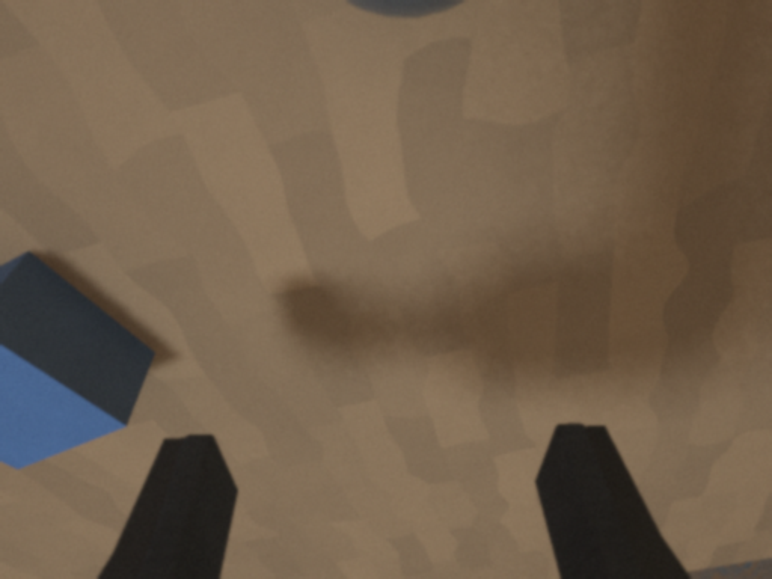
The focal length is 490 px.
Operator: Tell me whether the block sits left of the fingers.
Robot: Yes.
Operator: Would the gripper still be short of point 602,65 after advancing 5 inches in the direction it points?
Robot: No.
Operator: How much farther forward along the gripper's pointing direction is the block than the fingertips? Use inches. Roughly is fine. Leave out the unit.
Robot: 1
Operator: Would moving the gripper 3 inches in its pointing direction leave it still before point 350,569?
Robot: No.
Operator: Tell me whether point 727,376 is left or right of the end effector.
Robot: right
